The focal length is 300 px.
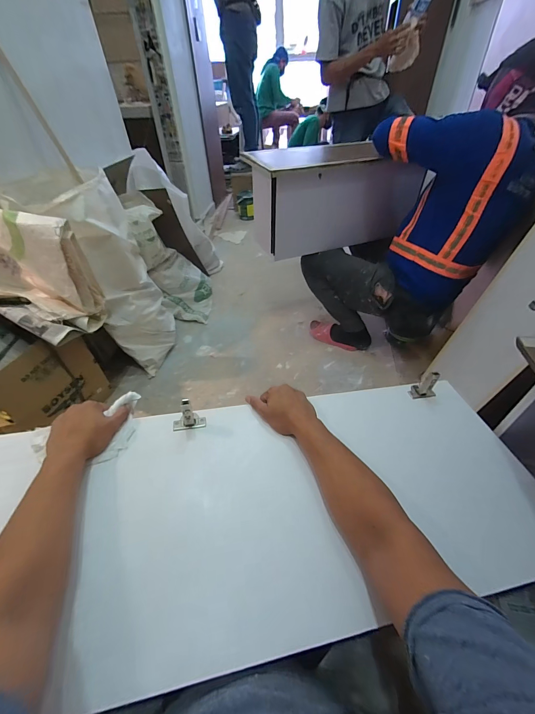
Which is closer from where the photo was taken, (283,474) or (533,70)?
(283,474)

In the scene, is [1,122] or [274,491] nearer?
[274,491]

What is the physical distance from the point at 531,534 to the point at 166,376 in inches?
50.25

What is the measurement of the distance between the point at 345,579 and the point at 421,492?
0.217 m

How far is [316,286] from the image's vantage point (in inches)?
53.33

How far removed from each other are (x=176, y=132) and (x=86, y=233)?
1.623 meters

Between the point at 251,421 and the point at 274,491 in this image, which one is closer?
the point at 274,491

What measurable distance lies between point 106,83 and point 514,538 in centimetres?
206.6

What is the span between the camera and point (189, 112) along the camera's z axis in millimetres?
2262

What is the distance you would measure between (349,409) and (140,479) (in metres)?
0.431

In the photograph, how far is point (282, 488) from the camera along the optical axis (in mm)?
497

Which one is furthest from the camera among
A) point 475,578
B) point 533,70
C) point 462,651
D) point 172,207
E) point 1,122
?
point 172,207

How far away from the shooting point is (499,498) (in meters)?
0.509

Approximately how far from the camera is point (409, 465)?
568 mm

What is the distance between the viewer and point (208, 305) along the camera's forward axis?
1.719 m

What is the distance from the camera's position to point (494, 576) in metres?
0.436

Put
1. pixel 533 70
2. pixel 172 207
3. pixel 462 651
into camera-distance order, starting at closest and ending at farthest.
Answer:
1. pixel 462 651
2. pixel 533 70
3. pixel 172 207

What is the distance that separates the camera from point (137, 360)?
1344 millimetres

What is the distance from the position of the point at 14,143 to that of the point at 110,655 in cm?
141.9

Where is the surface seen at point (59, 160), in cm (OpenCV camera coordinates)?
(-78.0, -73.6, 112.8)

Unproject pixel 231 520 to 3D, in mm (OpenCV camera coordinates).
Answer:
(-57, 259, 475)

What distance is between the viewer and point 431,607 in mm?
277

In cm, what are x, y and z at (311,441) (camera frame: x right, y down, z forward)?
(7.6, 14.5, 51.5)
